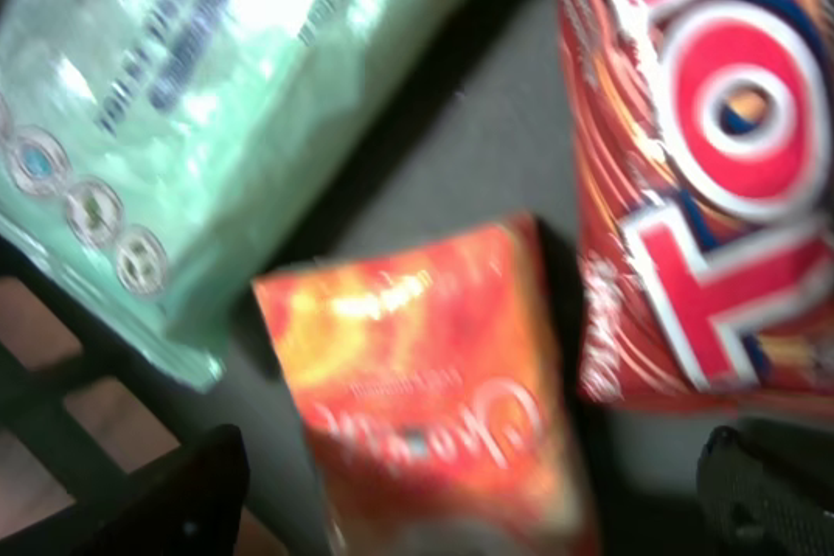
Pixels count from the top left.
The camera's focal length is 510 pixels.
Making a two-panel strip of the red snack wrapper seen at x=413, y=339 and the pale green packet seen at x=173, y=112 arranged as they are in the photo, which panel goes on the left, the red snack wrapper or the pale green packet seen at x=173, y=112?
the pale green packet
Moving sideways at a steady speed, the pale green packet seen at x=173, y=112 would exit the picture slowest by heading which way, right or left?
right
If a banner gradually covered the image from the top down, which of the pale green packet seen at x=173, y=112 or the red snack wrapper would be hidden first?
the pale green packet
